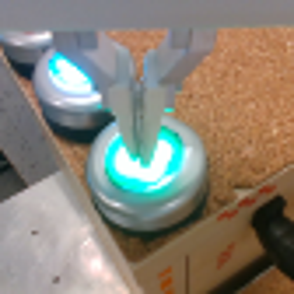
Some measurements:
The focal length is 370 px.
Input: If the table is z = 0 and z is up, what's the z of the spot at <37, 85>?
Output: 3.8 centimetres
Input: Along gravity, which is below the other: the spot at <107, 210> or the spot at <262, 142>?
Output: the spot at <262, 142>
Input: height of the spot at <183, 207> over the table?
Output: 2.5 centimetres
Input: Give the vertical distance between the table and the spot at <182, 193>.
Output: 3.2 centimetres
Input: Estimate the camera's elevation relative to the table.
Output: 20.2 centimetres
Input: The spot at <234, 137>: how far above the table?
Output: 0.0 centimetres
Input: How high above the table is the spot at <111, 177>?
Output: 3.9 centimetres
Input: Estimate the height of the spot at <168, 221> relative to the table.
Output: 2.1 centimetres
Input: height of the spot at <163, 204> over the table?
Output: 3.1 centimetres
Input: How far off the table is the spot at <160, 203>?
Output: 3.2 centimetres
